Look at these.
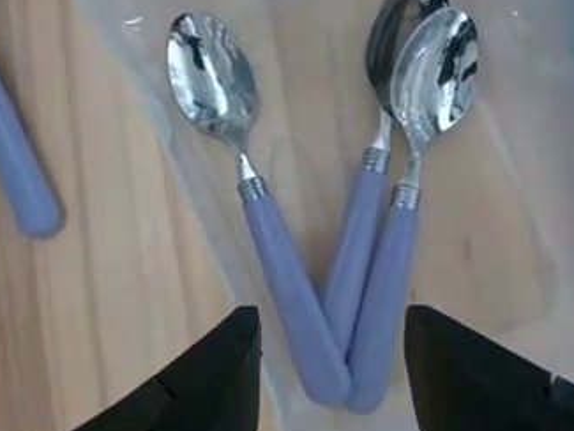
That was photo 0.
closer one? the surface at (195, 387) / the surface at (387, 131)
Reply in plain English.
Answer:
Closer: the surface at (195, 387)
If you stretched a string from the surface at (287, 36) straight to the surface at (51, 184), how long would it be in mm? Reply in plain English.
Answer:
Roughly 122mm in a straight line.
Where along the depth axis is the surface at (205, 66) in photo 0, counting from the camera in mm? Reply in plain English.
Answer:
228mm.
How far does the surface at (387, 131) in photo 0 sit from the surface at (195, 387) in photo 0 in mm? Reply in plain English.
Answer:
Just about 188mm.
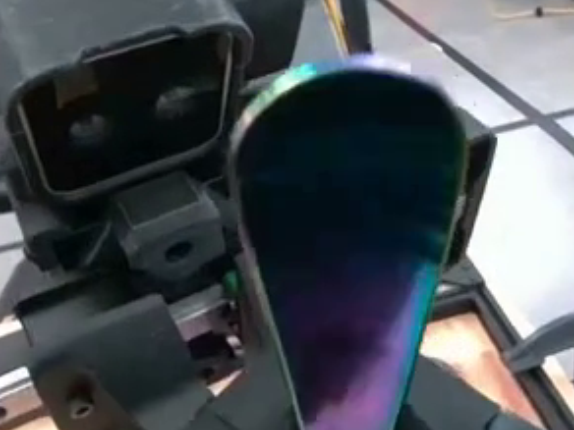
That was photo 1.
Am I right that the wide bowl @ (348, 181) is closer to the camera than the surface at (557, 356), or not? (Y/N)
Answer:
Y
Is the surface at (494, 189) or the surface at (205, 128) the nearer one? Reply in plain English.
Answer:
The surface at (205, 128) is nearer the lens.
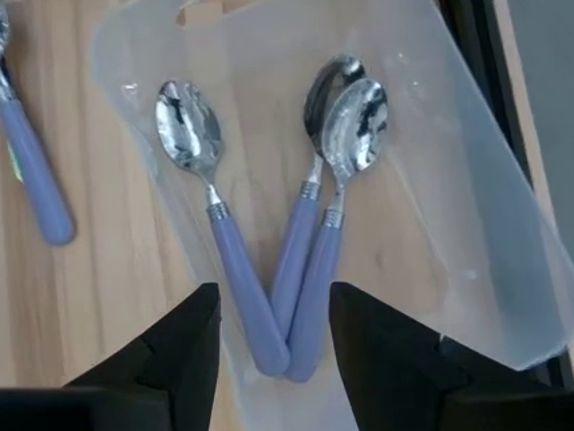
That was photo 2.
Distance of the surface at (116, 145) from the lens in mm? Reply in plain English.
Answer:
The depth is 246mm.
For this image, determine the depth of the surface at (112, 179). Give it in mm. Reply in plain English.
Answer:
It's roughly 243mm from the lens.
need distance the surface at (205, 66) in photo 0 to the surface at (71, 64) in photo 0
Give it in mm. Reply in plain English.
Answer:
About 68mm apart.
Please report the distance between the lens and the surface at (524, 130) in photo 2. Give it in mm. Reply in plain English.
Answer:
Roughly 255mm from the viewpoint.
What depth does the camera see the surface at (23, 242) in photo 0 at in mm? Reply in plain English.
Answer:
The surface at (23, 242) in photo 0 sits about 244mm away.
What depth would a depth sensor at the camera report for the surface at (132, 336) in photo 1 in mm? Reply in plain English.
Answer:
135mm.
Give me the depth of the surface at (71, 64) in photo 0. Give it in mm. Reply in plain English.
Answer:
About 253mm.
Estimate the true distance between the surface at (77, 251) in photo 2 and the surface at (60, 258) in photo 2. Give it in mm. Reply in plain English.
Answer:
Estimated: 10mm.
